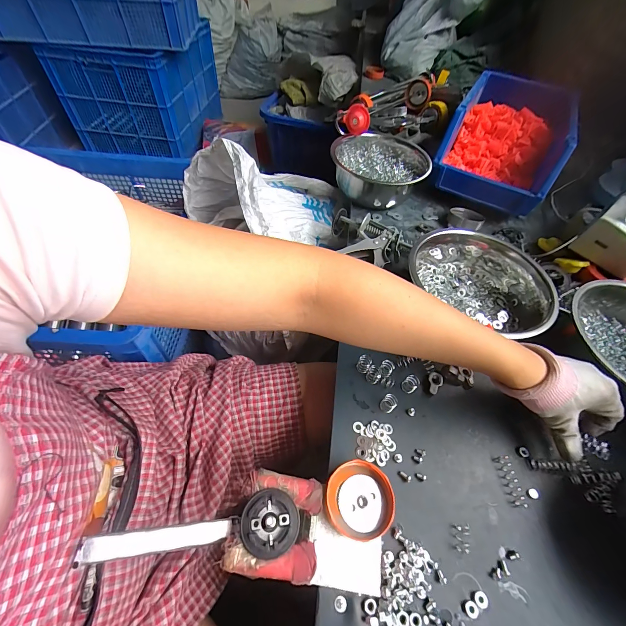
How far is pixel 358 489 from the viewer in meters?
0.298

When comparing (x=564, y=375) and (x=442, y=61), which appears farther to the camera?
(x=442, y=61)

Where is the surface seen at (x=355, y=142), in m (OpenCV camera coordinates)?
(0.080, -0.320, 0.573)

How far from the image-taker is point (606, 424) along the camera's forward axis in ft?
1.016

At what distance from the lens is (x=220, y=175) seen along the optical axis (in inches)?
25.21

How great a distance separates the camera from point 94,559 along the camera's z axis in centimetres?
21.1

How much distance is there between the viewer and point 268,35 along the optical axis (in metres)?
1.359

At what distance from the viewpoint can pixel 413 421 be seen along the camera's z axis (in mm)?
348

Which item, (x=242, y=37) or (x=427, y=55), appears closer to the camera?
(x=427, y=55)

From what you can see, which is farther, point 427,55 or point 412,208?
point 427,55

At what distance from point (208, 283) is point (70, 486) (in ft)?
0.545

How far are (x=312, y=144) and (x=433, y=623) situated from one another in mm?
1276

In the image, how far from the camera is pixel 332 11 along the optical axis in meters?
1.193

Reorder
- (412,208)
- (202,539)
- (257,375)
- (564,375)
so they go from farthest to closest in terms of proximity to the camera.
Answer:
(412,208), (257,375), (564,375), (202,539)

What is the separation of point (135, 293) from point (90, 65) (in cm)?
143.8

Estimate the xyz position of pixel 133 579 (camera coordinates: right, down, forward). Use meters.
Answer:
(-0.175, 0.261, 0.299)

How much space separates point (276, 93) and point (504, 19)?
76.4cm

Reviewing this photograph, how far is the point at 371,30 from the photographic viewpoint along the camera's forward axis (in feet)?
3.562

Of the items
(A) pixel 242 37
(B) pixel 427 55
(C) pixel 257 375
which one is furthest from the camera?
(A) pixel 242 37

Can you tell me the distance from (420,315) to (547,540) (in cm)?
25.3

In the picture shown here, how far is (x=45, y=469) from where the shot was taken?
6.76 inches

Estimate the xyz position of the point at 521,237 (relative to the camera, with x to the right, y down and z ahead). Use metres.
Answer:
(0.365, -0.132, 0.536)

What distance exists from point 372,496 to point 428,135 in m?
0.686
